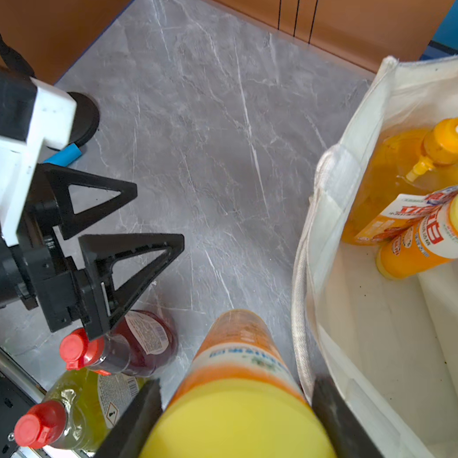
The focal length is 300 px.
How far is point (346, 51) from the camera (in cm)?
58.7
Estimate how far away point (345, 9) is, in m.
0.53
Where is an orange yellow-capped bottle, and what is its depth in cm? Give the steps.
Location: (421, 161)
Endpoints: (410, 130), (450, 186)
Size in the image = √((450 − 410)² + (186 − 130)²) = 69 px
True size ≈ 6.5 cm
Distance = focal length × true size / size in the image = 300 × 6.5 / 69 = 28.3 cm
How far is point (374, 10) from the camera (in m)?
0.50
